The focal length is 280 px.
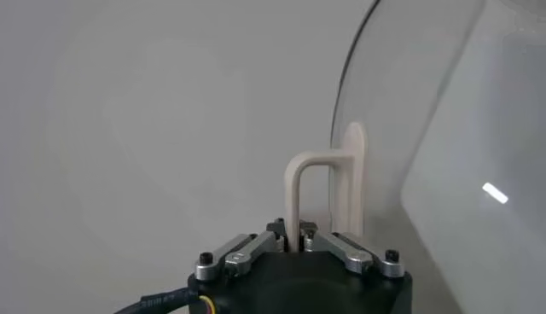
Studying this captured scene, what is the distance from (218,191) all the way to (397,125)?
399mm

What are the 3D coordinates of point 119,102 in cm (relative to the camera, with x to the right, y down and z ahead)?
(-27.3, -10.5, 49.7)

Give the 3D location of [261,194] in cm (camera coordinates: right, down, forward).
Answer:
(-2.6, 7.5, 63.7)

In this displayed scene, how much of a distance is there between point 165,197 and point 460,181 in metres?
0.57

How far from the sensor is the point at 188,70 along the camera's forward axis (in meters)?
0.47

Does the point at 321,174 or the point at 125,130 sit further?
the point at 321,174

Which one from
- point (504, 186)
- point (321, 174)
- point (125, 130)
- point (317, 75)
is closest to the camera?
point (504, 186)

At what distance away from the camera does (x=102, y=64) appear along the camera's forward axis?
0.46 meters

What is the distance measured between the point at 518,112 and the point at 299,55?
1.019ft

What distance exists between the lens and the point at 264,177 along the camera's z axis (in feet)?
2.00

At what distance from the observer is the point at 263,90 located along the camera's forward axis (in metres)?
0.49

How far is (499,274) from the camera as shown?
370 millimetres

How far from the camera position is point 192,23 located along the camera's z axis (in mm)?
427

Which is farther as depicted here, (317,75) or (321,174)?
(321,174)

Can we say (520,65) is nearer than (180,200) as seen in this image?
Yes

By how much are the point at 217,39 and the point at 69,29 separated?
22.8cm

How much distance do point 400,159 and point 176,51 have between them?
47.7 centimetres

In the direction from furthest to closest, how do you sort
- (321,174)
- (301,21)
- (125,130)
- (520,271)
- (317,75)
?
(321,174) > (125,130) > (317,75) > (301,21) > (520,271)

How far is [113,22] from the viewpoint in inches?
16.73

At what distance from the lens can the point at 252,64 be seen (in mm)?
466

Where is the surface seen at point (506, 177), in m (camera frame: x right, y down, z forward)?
(0.306, 0.020, 0.366)

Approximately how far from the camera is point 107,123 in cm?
51.9

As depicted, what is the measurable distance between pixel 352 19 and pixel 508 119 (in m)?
0.26
